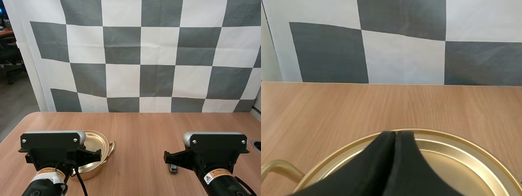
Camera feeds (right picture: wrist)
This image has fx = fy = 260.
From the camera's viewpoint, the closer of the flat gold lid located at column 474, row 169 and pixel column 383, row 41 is the flat gold lid located at column 474, row 169.
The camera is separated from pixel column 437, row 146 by 239 millimetres.
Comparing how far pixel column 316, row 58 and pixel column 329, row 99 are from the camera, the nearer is pixel column 329, row 99.
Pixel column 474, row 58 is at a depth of 441 millimetres.
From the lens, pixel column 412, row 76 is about 482 millimetres away.
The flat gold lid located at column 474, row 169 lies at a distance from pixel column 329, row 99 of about 286 millimetres.
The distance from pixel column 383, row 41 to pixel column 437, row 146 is 281 millimetres.
